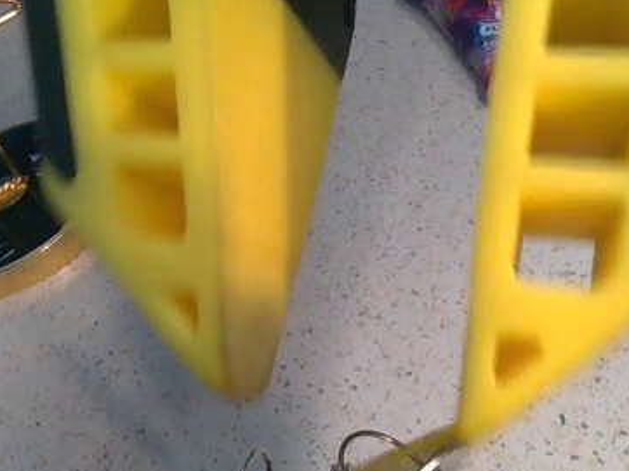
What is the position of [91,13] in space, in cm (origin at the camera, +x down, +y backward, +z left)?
(-2.6, -8.2, 2.6)

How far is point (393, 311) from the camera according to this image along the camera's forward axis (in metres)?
0.346

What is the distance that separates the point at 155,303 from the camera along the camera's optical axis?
87mm

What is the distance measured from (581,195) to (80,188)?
0.060m

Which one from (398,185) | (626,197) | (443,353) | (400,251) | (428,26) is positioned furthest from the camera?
(428,26)

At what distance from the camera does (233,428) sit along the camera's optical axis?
0.325 metres

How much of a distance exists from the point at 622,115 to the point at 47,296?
0.404m

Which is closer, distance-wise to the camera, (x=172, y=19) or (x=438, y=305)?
(x=172, y=19)

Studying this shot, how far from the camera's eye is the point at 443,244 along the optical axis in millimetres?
366

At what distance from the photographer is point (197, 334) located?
0.086 m

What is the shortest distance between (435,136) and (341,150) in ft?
0.196

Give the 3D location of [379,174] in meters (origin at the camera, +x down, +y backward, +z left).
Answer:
(-0.036, -0.415, -0.040)

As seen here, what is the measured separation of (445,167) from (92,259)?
22.6cm

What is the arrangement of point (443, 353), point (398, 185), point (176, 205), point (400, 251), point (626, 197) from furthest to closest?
point (398, 185), point (400, 251), point (443, 353), point (176, 205), point (626, 197)

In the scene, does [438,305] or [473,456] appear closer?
[473,456]

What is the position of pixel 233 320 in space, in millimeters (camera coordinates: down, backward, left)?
(11, -88, 11)

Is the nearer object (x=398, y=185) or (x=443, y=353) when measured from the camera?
(x=443, y=353)

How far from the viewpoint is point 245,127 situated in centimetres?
8.9

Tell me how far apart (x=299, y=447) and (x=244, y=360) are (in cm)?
23.2

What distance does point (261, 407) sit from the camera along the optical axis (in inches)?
12.94

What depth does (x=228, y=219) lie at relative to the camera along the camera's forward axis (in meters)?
0.085

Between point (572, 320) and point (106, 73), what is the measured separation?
0.200 feet

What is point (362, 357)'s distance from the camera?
33.3 cm
